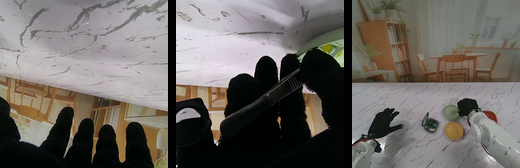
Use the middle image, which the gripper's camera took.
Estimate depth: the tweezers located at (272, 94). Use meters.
0.093m

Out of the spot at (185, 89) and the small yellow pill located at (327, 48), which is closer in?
the small yellow pill located at (327, 48)

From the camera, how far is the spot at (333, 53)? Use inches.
4.6in

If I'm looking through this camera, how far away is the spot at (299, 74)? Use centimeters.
9.1cm

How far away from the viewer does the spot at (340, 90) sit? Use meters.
0.059m

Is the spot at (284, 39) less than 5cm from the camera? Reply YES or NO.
NO

